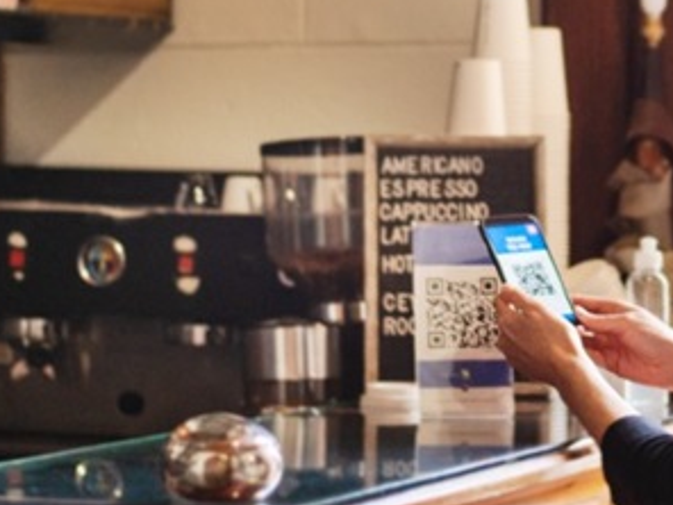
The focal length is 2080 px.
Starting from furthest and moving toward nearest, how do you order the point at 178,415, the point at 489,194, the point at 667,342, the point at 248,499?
the point at 178,415, the point at 489,194, the point at 667,342, the point at 248,499

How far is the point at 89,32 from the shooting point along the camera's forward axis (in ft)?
14.4

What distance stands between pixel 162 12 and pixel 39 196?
0.47 m

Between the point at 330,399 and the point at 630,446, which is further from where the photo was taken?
the point at 330,399

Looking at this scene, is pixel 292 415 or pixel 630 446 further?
pixel 292 415

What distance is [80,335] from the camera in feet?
12.6

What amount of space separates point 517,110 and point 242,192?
0.63 metres

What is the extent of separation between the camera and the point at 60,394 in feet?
12.6

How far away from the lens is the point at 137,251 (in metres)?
3.77

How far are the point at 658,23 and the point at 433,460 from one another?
1.90 metres

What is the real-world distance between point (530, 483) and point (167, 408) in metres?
1.45

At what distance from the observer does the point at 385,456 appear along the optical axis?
2.45m

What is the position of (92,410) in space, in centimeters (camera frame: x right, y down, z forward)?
(-45, 29, 383)

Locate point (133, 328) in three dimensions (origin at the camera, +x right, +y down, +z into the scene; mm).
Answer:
(-372, 139, 3805)

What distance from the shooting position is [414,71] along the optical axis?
430 cm

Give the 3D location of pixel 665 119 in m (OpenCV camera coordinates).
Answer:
(0.64, -0.26, 4.09)

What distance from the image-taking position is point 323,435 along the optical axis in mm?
2662

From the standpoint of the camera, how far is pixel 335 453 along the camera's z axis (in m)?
2.46

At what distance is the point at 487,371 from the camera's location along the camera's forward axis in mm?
2813

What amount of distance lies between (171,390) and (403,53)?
95cm

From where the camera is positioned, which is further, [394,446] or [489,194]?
[489,194]

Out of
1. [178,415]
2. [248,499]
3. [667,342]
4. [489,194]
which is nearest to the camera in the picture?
[248,499]

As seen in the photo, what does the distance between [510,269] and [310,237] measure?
3.36 feet
